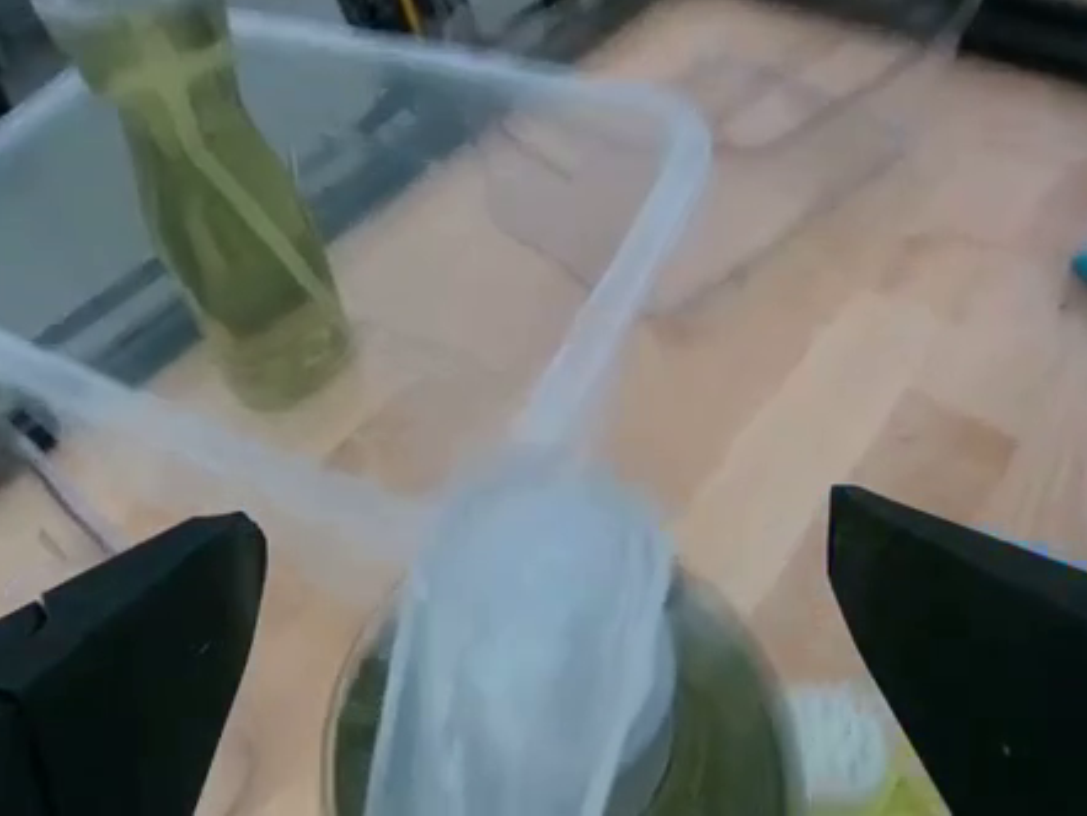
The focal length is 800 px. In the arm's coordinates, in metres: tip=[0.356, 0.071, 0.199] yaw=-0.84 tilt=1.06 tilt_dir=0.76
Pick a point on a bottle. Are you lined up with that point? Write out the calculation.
Bottle: pixel (126, 1)
Spot straight below the gripper: below the image
Gap right in the image ~ -0.119 m
Gap up in the image ~ 0.201 m
Image right, in the arm's axes = (cos(yaw), sin(yaw)) = (cos(-0.84), sin(-0.84)) = (0.667, -0.745)
Image up, in the arm's axes = (-sin(yaw), cos(yaw)) = (0.745, 0.667)
Move = gap right * image right + gap up * image up = -0.119 * (0.667, -0.745) + 0.201 * (0.745, 0.667) = (0.070, 0.223) m
Goal = tip + move = (0.356, 0.071) + (0.070, 0.223) = (0.426, 0.294) m
Distance to move = sqrt(0.070**2 + 0.223**2) = 0.234 m
Lined up (within 0.02 m)? 0.234 >= 0.02, so no
